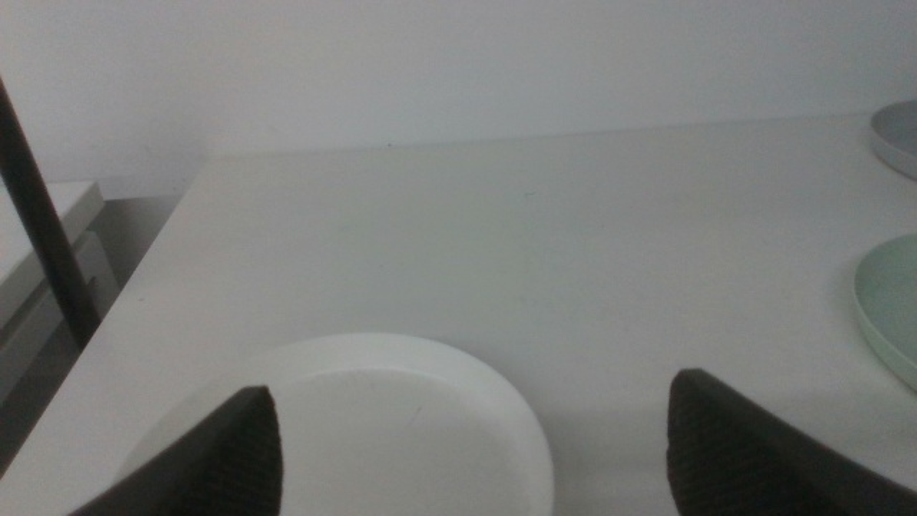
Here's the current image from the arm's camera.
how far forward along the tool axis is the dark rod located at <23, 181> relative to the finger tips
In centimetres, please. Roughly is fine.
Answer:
Estimated 26 cm.
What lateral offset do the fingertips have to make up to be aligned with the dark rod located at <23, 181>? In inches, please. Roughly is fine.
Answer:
Maybe 10 in left.
